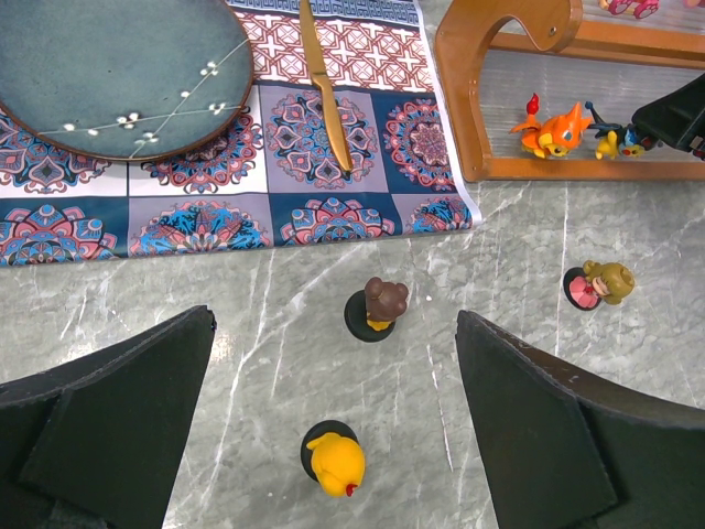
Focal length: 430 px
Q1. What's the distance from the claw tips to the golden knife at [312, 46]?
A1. 38.6 cm

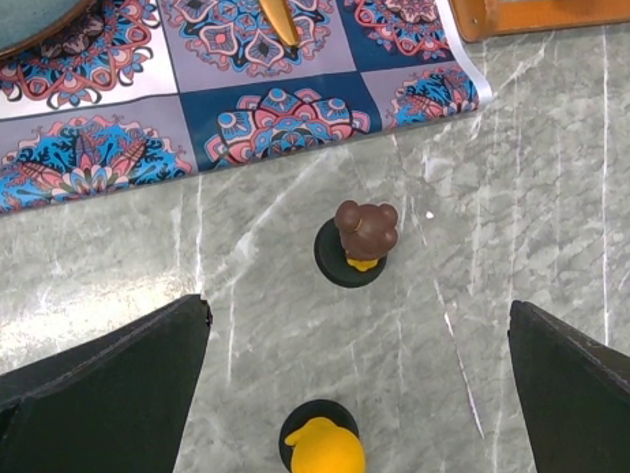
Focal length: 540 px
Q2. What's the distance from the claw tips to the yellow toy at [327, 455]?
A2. 14.0 cm

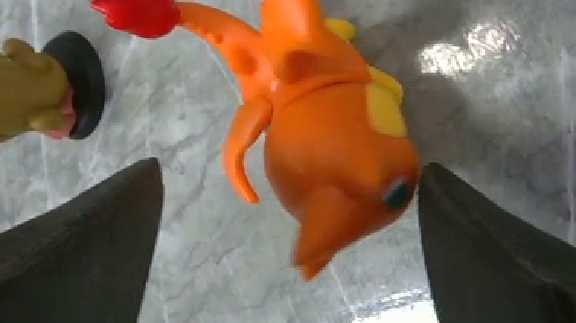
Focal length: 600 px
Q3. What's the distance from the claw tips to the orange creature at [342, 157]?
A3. 2.6 cm

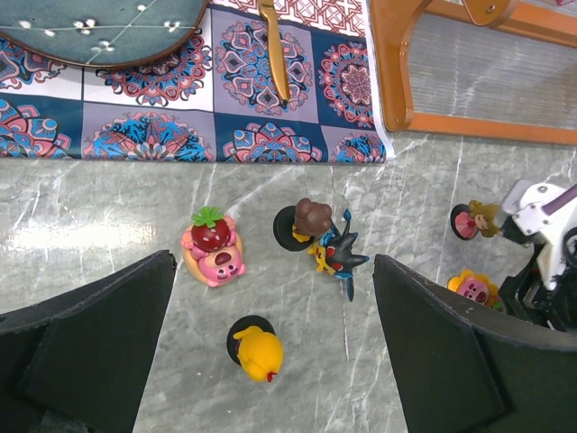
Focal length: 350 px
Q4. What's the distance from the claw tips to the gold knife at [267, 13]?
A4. 34.3 cm

